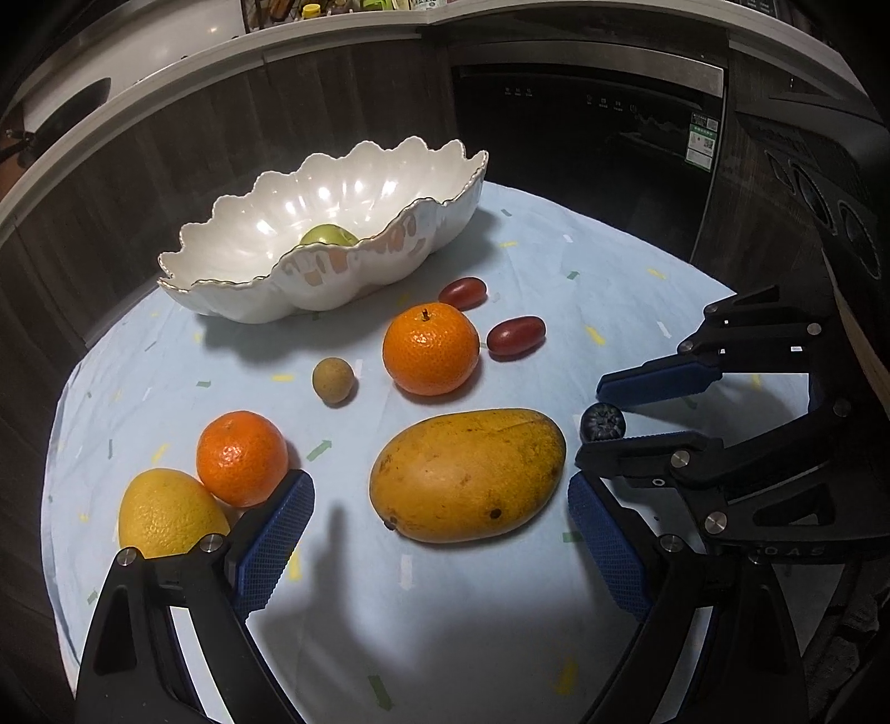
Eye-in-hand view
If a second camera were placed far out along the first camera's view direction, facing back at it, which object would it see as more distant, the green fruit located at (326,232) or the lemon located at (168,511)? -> the lemon
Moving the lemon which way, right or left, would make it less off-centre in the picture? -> right
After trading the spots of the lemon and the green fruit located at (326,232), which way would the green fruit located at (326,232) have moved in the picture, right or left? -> left
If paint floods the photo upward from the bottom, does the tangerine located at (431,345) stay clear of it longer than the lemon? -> yes
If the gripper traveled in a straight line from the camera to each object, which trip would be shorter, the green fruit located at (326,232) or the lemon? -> the lemon
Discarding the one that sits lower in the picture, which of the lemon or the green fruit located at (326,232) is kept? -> the green fruit
